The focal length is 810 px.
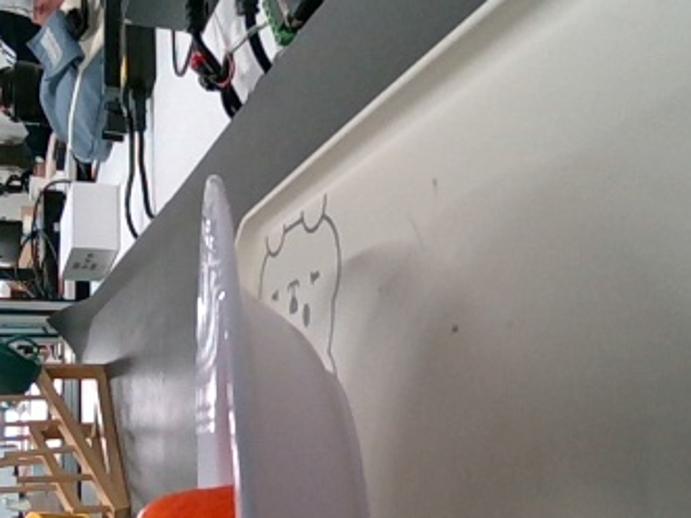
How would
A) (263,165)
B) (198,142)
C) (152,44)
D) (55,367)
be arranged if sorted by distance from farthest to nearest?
1. (55,367)
2. (152,44)
3. (198,142)
4. (263,165)

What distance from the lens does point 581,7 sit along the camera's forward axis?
20.4 centimetres

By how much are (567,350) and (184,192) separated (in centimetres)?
50.6

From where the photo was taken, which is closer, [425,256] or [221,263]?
[221,263]

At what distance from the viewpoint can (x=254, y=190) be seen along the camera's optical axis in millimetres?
465

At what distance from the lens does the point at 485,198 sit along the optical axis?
23.5cm

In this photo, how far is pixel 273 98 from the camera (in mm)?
441

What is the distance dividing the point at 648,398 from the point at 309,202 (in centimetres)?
21.4

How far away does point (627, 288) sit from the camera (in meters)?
0.182

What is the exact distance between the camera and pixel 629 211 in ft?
0.603

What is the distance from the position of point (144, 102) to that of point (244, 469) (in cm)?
78.0

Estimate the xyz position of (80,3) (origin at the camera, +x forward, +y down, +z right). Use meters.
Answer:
(1.101, -0.344, -0.358)

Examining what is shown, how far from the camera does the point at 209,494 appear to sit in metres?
0.219

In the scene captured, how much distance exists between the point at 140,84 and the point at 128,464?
41.9 cm

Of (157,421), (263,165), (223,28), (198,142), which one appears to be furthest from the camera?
(157,421)

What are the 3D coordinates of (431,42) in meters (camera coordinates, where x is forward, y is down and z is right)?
(0.281, -0.072, 0.029)

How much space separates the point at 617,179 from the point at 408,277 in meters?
0.098

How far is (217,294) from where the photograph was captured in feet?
0.563

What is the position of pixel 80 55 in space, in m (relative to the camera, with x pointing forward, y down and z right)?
(1.093, -0.273, -0.357)

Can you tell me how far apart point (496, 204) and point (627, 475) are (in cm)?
8.5

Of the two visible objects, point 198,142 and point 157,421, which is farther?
point 157,421

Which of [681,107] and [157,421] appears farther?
[157,421]

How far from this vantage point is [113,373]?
1012 millimetres
